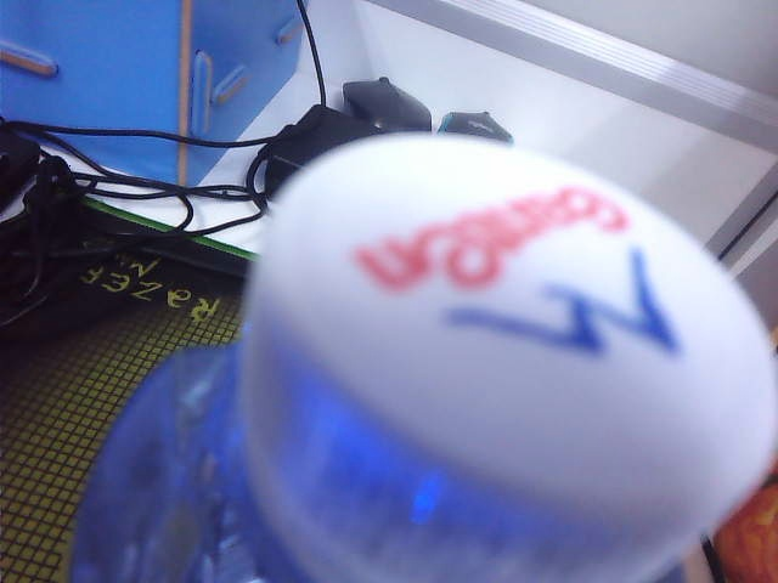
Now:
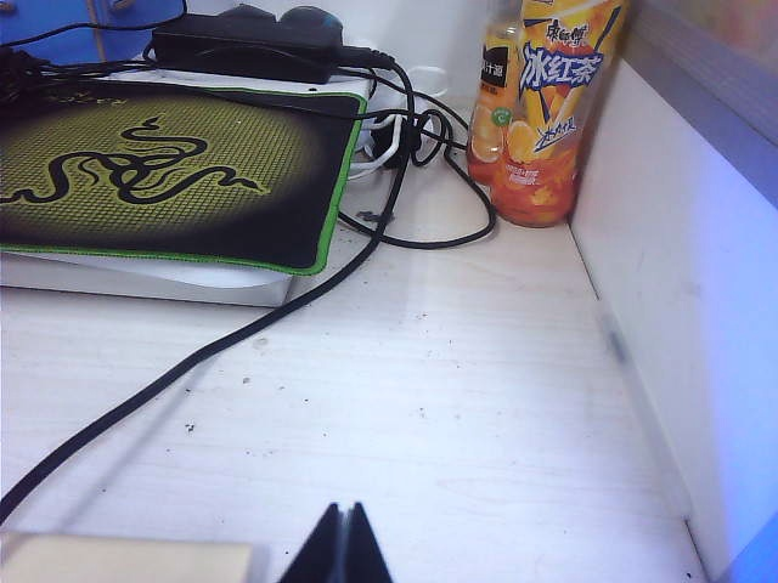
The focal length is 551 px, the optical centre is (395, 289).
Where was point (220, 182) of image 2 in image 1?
out of view
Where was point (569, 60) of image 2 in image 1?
out of view
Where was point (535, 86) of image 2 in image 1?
out of view
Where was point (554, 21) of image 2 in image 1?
out of view
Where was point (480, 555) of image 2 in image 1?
out of view
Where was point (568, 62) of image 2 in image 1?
out of view
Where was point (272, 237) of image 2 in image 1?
out of view
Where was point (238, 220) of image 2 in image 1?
out of view
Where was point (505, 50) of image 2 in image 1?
out of view
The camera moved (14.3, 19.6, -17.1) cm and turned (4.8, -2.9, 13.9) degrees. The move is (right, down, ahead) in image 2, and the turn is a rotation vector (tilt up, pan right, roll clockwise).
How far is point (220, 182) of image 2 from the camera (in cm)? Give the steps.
Match in image 1: out of view, so can't triangulate
Depth by eye ≈ 33.4 cm
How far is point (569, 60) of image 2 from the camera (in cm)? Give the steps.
Match in image 1: out of view, so can't triangulate
Depth by eye ≈ 36.6 cm
